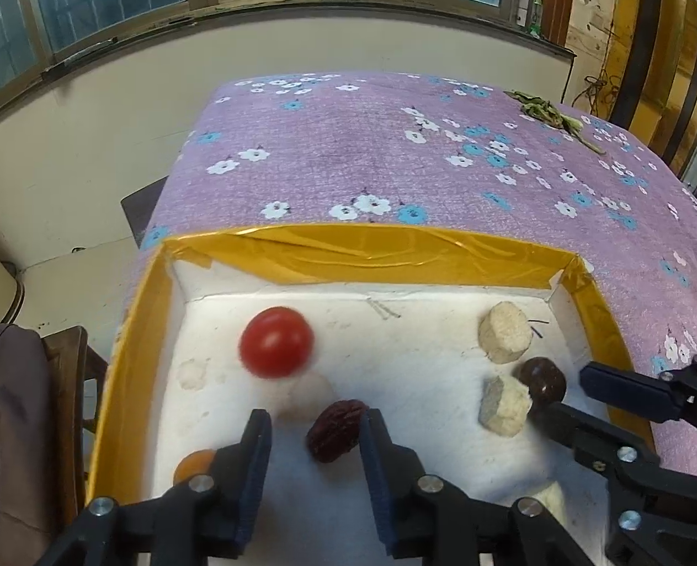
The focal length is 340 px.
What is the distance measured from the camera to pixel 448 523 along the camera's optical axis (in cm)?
5.8

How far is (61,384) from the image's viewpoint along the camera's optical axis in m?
0.387

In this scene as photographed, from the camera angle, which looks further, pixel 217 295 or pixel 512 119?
pixel 512 119

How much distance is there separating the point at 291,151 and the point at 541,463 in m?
0.292

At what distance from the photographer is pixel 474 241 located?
0.163m

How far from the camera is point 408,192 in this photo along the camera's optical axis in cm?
25.2

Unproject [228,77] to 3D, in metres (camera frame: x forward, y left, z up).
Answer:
(0.909, 0.362, 0.685)

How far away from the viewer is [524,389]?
0.425 ft

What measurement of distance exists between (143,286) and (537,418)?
0.186 m

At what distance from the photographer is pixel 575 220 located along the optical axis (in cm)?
25.7

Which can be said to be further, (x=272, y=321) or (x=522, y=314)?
(x=522, y=314)

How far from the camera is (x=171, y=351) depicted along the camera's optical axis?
0.143m

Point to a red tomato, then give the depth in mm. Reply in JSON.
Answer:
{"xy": [275, 341], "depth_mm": 130}

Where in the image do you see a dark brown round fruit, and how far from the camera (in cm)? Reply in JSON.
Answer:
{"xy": [543, 380], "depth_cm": 13.5}

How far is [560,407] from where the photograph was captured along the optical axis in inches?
4.64

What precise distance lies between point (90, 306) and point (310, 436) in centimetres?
137.1

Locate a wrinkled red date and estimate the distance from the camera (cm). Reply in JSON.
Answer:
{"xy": [336, 431], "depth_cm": 11.9}

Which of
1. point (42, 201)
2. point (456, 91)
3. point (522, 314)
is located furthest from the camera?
point (42, 201)

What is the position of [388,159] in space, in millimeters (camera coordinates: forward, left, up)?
(281, -36, 108)

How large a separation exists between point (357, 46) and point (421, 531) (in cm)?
119.3
